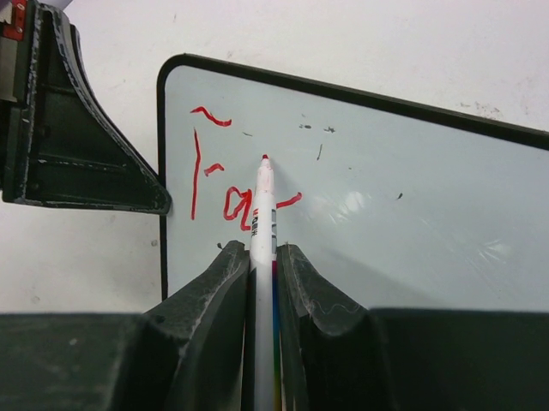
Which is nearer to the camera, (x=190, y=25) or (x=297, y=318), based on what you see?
(x=297, y=318)

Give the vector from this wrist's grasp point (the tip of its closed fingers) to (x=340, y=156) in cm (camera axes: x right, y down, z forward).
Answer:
(3.6, -4.1, 2.7)

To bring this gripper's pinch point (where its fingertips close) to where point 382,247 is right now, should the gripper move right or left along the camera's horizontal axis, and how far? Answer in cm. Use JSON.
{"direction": "right", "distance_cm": 5.8}

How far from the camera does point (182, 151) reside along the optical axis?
0.219 m

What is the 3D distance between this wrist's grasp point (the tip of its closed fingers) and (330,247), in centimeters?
5.9

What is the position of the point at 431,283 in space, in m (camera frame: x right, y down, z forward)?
(0.075, 0.038, 0.178)

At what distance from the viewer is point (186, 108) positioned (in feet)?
0.680

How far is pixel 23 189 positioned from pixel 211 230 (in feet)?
0.336

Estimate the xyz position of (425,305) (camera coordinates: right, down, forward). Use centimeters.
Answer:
(7.4, 4.9, 18.4)

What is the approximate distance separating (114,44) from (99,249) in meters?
0.294

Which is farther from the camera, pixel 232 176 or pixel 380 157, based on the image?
pixel 232 176

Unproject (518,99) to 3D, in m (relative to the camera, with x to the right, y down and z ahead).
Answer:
(0.230, -0.100, 0.350)

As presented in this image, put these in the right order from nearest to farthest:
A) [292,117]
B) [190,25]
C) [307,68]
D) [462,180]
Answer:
[462,180] < [292,117] < [307,68] < [190,25]

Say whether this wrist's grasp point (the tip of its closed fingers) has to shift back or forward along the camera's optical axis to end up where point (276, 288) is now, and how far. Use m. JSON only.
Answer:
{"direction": "back", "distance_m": 0.028}

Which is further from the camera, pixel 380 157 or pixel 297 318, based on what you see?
pixel 380 157

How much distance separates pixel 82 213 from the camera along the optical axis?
384 mm

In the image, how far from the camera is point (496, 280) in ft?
0.537

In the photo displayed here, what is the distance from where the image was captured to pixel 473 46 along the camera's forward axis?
386mm

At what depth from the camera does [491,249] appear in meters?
0.160

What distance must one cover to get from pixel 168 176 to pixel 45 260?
8.88 inches

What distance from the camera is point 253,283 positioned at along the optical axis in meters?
0.120

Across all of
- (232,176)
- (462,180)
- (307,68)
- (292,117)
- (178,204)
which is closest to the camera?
(462,180)

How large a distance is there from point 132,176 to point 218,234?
6.1 cm

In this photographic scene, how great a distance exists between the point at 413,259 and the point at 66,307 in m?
0.314

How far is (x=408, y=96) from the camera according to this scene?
14.71 inches

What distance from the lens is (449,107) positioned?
0.360 meters

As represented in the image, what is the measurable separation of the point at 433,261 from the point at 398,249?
0.65 inches
